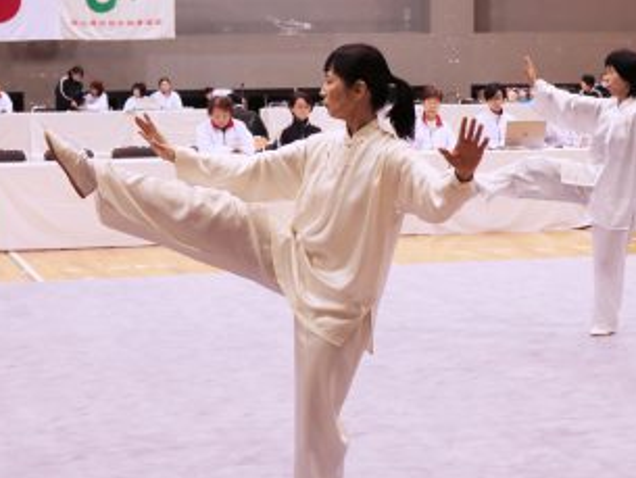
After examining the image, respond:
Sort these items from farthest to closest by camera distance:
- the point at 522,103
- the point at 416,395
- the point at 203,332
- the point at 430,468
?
the point at 522,103 > the point at 203,332 > the point at 416,395 > the point at 430,468

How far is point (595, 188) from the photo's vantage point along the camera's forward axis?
833 cm

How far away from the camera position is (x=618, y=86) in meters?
8.26

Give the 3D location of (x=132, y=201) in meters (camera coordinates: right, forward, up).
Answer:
(-0.58, 4.47, 0.12)

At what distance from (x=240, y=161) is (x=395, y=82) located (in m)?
0.62

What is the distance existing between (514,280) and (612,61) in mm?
2583

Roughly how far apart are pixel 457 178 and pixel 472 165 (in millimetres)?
118

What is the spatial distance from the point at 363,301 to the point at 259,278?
397 millimetres

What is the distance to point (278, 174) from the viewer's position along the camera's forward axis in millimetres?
4812

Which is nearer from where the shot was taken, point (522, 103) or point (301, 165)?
point (301, 165)

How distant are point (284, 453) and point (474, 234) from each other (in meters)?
7.88

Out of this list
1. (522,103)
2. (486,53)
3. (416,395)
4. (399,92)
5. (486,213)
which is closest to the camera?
(399,92)

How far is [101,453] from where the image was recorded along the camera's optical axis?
5801 millimetres

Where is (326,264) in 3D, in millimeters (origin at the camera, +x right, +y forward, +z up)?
(27, 4570, -80)

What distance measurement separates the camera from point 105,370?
7457 millimetres

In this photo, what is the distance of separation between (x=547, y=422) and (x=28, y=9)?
18513mm

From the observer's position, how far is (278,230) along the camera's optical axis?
4666 millimetres

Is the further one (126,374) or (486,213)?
(486,213)

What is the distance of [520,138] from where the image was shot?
19.3 meters

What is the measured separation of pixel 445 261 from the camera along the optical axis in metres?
11.6

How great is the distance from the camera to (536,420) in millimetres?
6274

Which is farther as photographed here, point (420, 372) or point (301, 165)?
point (420, 372)

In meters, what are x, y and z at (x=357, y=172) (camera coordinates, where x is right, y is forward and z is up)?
(0.13, 4.54, 0.21)
